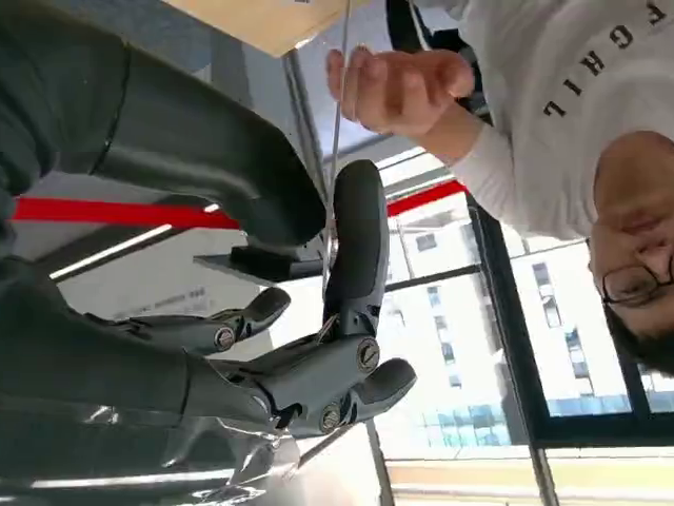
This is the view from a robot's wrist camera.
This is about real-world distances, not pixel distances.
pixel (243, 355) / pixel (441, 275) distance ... 5.5 ft
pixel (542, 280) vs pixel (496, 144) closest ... pixel (496, 144)
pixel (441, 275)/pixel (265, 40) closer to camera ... pixel (265, 40)
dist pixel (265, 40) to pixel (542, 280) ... 10.3 ft
